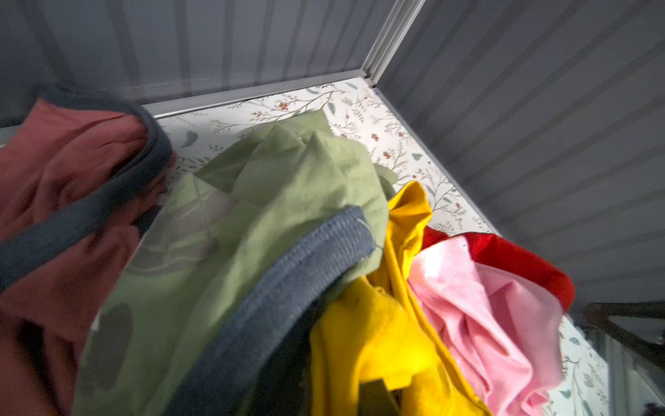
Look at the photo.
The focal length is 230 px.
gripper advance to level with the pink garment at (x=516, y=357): 46 mm.
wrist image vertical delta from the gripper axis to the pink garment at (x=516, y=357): Down 84 mm.
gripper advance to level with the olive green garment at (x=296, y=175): 29 mm.
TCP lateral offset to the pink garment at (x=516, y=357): Right 139 mm.
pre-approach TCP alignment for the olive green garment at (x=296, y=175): Left 13 mm; up 56 mm.
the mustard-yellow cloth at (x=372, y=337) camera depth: 67 mm.
